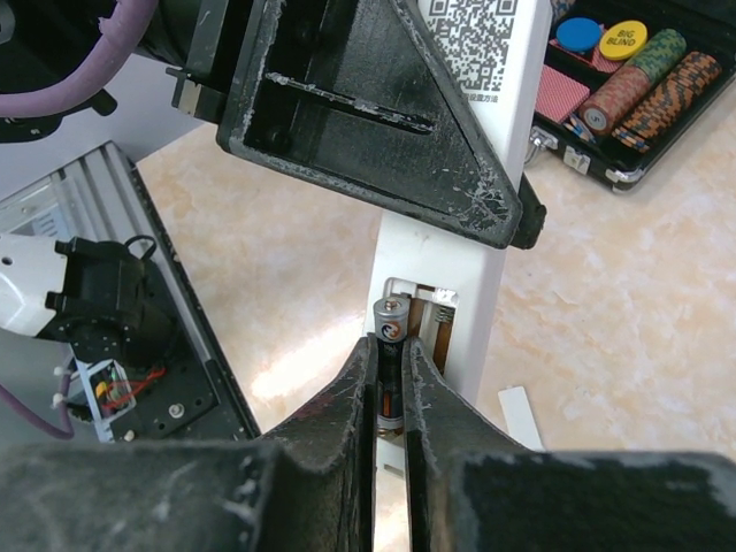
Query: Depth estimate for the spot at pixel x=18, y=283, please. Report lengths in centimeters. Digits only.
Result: 37.5
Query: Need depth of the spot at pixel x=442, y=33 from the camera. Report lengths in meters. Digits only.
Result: 0.135
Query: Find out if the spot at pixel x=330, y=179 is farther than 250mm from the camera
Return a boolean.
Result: false
